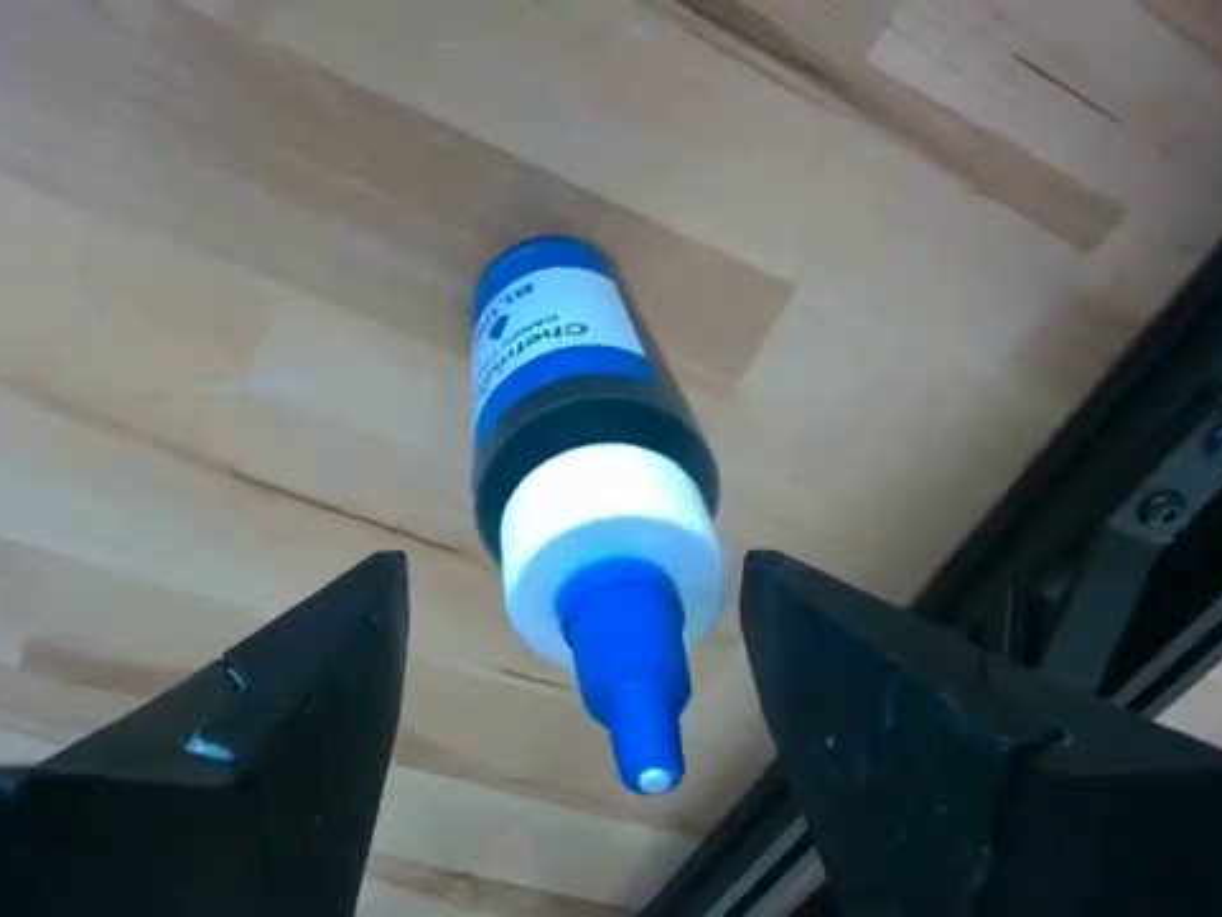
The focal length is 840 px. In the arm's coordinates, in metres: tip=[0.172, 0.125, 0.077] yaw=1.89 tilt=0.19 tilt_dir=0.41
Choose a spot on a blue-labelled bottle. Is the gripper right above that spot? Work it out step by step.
Blue-labelled bottle: at (596, 469)
Spot straight below the gripper: (557, 326)
Error right in the picture ≈ -0.001 m
Error up in the picture ≈ 0.019 m (as if seen from straight overhead; perspective puts the point's pixel below the landing spot)
Picture right, in the arm's axes = (cos(yaw), sin(yaw)) = (cos(1.89), sin(1.89)) = (-0.314, 0.949)
Picture up, in the arm's axes = (-sin(yaw), cos(yaw)) = (-0.949, -0.314)
Move = error right × picture right + error up × picture up = -0.001 × (-0.314, 0.949) + 0.019 × (-0.949, -0.314) = (-0.018, -0.007) m
Goal = tip + move = (0.172, 0.125) + (-0.018, -0.007) = (0.154, 0.118) m
Distance to move = √((-0.018)² + (-0.007)²) = 0.019 m
Lined up (within 0.02 m)? 0.019 < 0.02, so yes
